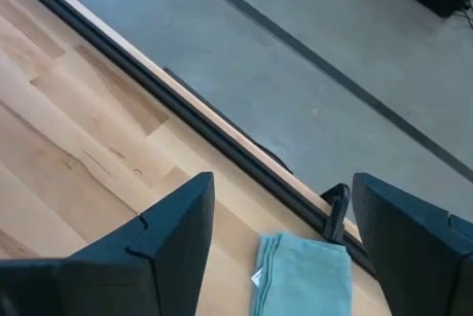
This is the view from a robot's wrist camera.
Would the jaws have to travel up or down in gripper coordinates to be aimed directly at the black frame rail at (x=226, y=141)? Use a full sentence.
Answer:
For pointing at the black frame rail at (x=226, y=141), the required vertical shift in the gripper's own frame is down.
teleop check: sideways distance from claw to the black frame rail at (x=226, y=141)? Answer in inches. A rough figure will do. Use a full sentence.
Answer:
Compared with the fingertips, the black frame rail at (x=226, y=141) sits off to the side by 2 inches to the left.
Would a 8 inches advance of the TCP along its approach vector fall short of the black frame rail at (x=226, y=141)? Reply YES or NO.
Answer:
YES
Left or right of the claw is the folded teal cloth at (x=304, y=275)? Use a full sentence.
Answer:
In this image, the folded teal cloth at (x=304, y=275) sits on the gripper's right.
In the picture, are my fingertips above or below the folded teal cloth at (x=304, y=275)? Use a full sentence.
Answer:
The fingertips appear above the folded teal cloth at (x=304, y=275) in the picture.
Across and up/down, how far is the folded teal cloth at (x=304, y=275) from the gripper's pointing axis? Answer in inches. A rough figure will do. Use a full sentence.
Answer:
The in-plane displacement from the gripper axis to the folded teal cloth at (x=304, y=275) amounts to 2 inches to the right and 10 inches down.
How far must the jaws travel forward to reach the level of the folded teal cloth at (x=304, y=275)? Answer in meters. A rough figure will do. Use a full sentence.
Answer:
The folded teal cloth at (x=304, y=275) lies ahead of the gripper tips, along the gripper axis, by 0.22 meters.
